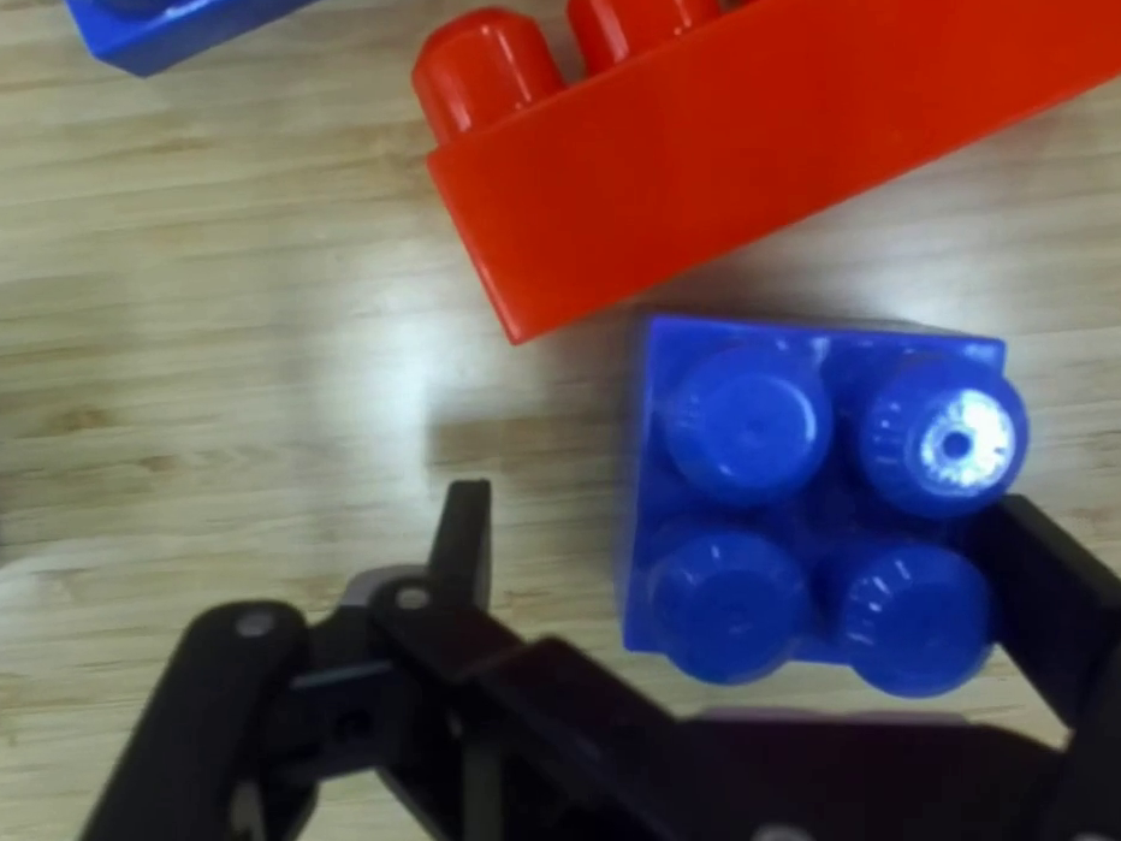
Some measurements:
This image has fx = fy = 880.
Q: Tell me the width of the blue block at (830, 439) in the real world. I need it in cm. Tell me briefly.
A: To grasp the blue block at (830, 439), the gripper must open about 5.5 cm.
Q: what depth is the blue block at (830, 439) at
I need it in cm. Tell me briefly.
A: From where the picture was taken, the blue block at (830, 439) is about 14.2 cm away.
